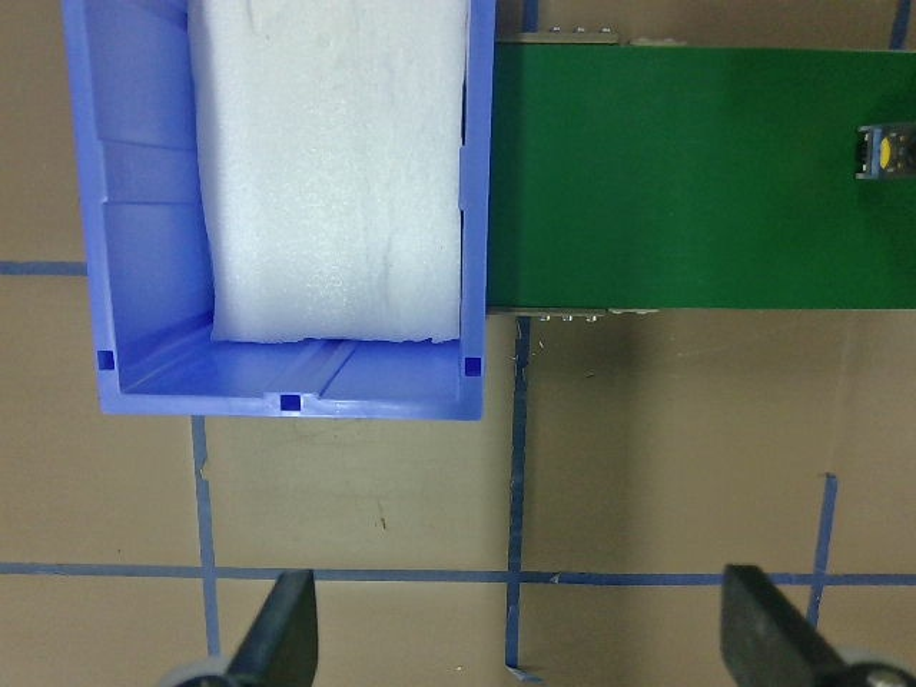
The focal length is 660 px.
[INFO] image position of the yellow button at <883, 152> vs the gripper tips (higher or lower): higher
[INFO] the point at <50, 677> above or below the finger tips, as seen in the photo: below
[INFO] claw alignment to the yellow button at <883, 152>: 0.225 m to the right and 0.142 m up
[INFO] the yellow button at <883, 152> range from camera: 0.375 m
